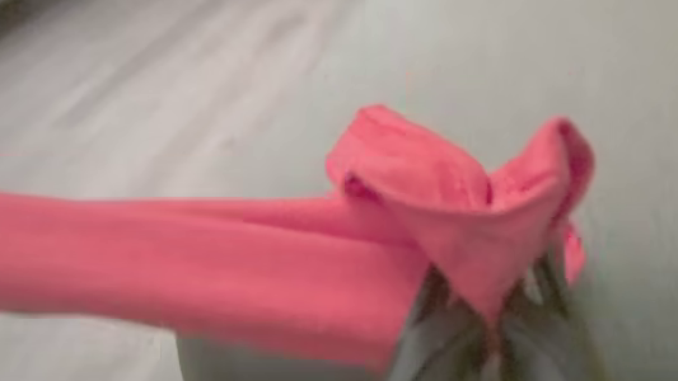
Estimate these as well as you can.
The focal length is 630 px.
What depth would a depth sensor at the camera report for the surface at (15, 65)? No need to be exact.
2263 mm

If you measured straight from the surface at (337, 9) to the surface at (15, 65) with a ruler, what would you get? No need to be exact.
1082 mm

Which one is farther, camera-wise: the surface at (386, 86) or the surface at (150, 51)?
the surface at (150, 51)

How distant is the surface at (150, 51) from the surface at (657, 281)? No need to be exact.
1881 mm

How far does the camera sit from the surface at (61, 366)? No need to be exact.
983 mm

